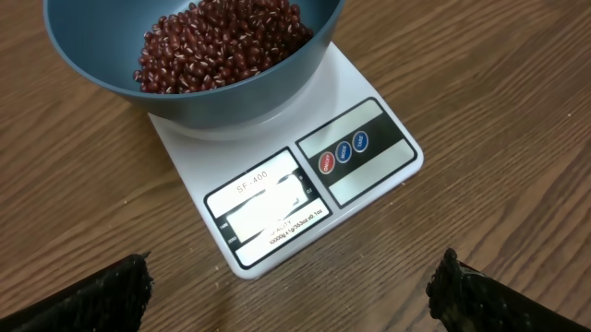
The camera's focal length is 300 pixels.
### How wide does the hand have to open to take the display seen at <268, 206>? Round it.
7cm

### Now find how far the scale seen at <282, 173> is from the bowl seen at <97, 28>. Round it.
15cm

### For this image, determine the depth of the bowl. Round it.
19cm

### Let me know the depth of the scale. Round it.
20cm

